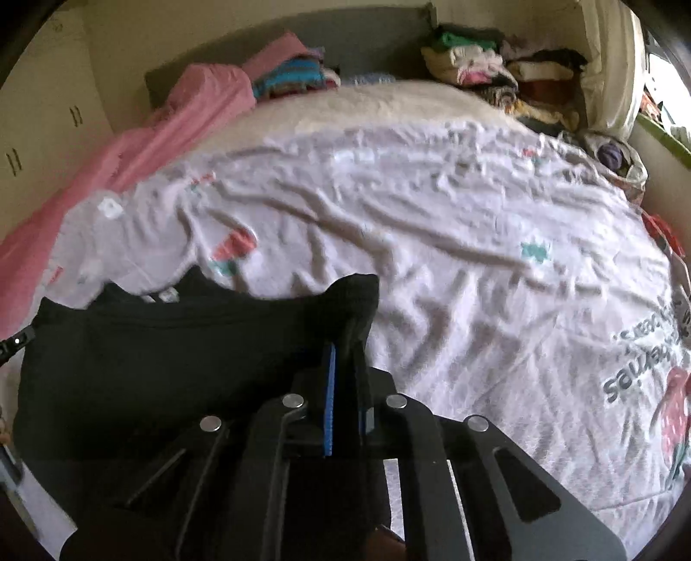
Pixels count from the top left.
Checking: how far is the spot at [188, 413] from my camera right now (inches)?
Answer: Around 5 inches.
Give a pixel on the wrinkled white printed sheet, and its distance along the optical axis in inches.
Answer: [432, 225], 9 inches
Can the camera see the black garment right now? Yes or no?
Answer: Yes.
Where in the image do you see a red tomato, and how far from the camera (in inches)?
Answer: There isn't a red tomato in this view.
